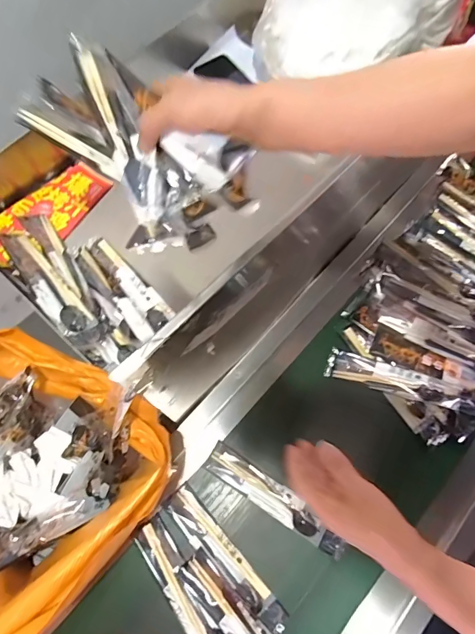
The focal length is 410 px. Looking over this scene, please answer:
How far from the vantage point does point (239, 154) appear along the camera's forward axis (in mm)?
347

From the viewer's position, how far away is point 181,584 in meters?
0.587

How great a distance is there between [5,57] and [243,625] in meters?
1.299

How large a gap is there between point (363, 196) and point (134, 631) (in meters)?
0.825

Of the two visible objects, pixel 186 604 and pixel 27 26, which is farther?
pixel 27 26

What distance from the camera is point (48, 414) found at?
0.619 meters

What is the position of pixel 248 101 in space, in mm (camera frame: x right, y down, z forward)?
(9, -174, 331)

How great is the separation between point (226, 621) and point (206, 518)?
0.132 meters

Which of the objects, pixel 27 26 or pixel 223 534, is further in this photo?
pixel 27 26

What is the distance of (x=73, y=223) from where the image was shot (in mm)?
652

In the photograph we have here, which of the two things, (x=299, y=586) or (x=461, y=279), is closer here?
(x=299, y=586)

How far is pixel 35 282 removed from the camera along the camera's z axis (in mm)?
587

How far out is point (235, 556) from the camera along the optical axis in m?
0.597

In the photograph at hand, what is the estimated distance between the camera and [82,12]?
1.069 m

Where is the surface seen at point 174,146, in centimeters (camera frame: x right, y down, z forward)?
(-5.7, -15.3, 36.6)

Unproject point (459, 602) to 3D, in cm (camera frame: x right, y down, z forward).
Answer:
(17.6, 22.6, 32.3)

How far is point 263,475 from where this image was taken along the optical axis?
2.063ft

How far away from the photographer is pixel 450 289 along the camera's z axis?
73.9 centimetres

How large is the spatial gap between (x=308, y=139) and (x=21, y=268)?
458 millimetres

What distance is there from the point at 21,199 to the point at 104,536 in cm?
52.4

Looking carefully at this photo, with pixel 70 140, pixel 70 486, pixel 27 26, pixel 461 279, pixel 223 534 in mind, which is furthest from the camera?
pixel 27 26

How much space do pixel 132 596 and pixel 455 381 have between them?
1.939ft

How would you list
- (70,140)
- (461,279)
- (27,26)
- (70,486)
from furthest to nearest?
1. (27,26)
2. (461,279)
3. (70,486)
4. (70,140)
